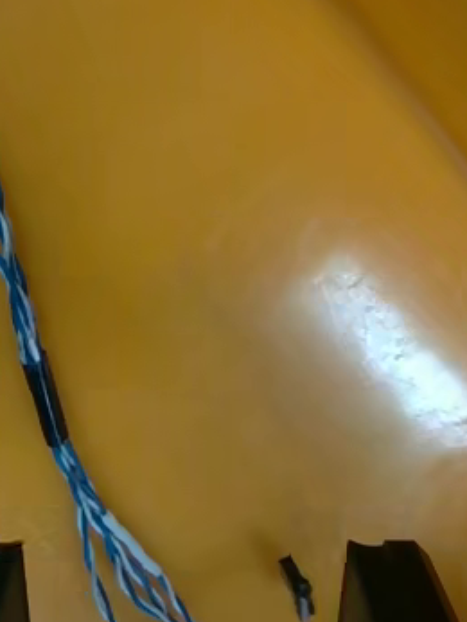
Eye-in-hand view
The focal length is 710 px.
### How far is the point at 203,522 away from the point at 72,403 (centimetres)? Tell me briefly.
The point at 72,403 lies at a distance from the point at 203,522 of about 4.4cm.

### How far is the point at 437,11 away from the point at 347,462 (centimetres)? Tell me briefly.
The point at 347,462 lies at a distance from the point at 437,11 of about 10.4cm.

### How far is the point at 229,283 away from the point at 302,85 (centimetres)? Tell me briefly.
The point at 302,85 lies at a distance from the point at 229,283 of about 4.5cm.

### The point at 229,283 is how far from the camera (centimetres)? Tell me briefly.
From the viewpoint of this photo, the point at 229,283 is 15.5cm away.

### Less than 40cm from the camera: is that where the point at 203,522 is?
yes

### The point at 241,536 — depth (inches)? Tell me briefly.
From the viewpoint of this photo, the point at 241,536 is 7.0in away.

